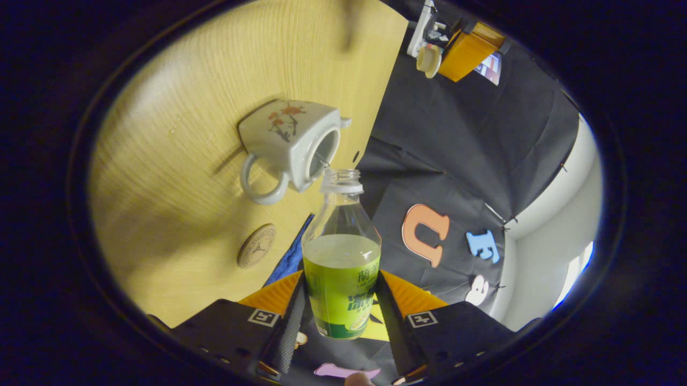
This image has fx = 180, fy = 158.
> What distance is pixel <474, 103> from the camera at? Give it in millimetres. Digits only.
707
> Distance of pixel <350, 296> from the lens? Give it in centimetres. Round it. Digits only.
10
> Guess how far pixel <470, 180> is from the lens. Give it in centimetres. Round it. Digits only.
109
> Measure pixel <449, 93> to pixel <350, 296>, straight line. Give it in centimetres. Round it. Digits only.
121
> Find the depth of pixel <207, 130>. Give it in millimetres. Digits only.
101
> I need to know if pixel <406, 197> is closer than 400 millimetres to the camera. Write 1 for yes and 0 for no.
0
